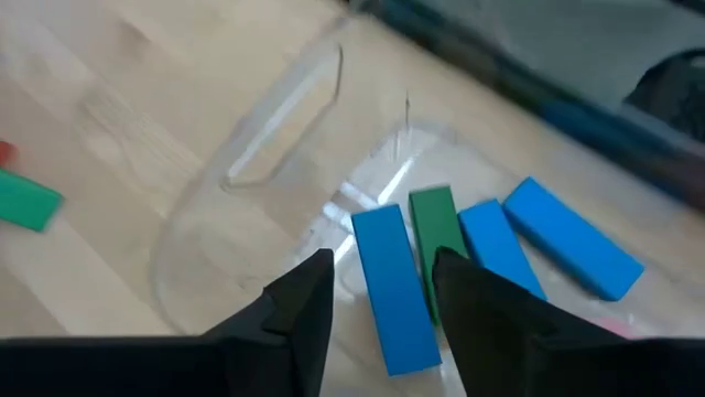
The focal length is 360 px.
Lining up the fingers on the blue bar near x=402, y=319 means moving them one inch right and three inches down.
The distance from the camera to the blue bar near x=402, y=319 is seven inches.
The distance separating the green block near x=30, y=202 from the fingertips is eleven inches.
